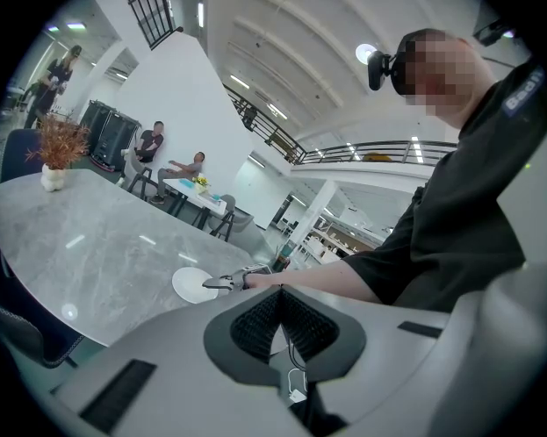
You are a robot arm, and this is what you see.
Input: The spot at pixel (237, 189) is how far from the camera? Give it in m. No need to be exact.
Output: About 5.7 meters
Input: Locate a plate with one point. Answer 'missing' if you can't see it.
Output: (193, 284)
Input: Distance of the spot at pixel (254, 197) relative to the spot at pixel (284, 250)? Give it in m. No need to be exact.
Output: About 3.8 meters
